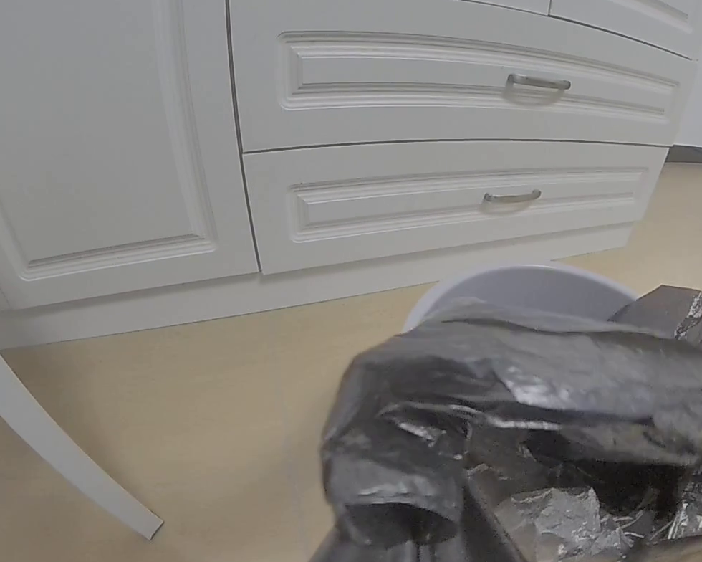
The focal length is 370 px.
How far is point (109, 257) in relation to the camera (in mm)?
472

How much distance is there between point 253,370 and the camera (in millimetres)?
508

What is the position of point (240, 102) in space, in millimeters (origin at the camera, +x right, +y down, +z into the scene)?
(-129, -197, 390)

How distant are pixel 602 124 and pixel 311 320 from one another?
0.576 metres

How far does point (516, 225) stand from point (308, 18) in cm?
45.7

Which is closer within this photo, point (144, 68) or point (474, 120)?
point (144, 68)

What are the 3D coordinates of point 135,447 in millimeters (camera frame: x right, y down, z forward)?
(-271, 203, 415)

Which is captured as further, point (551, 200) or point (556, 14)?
point (551, 200)

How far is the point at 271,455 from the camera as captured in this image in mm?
412

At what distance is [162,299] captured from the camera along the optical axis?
537 mm

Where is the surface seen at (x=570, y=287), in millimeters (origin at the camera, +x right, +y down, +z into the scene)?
(187, 7, 282)

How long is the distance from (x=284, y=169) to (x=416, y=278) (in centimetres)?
29.4

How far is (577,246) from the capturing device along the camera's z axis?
67.8 cm

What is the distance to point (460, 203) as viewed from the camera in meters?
0.541

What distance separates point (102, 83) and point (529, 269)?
472 mm

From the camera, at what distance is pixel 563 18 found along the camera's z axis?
1.249ft

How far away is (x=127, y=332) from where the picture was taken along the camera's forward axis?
1.840 ft

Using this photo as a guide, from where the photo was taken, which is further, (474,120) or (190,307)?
(190,307)

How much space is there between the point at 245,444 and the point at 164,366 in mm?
181

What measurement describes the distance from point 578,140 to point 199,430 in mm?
697

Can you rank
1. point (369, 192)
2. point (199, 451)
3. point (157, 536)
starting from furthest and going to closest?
point (369, 192)
point (199, 451)
point (157, 536)

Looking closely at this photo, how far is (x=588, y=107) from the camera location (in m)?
0.471

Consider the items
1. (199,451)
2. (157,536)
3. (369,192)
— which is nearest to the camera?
(157,536)
